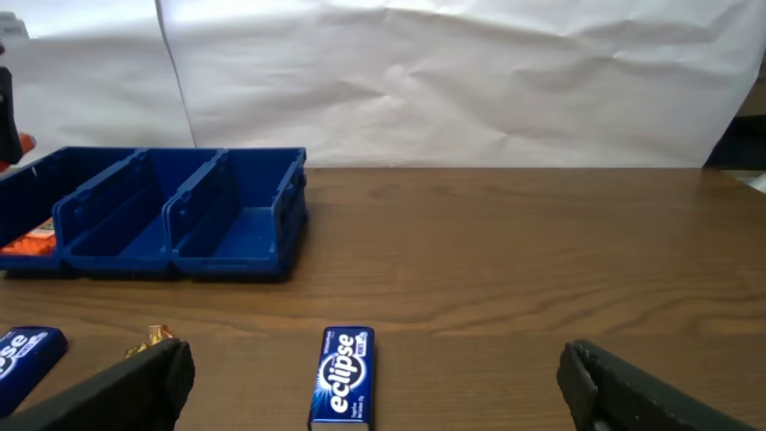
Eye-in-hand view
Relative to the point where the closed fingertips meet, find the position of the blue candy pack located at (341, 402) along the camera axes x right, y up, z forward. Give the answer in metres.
(-0.025, -0.084, 0.144)

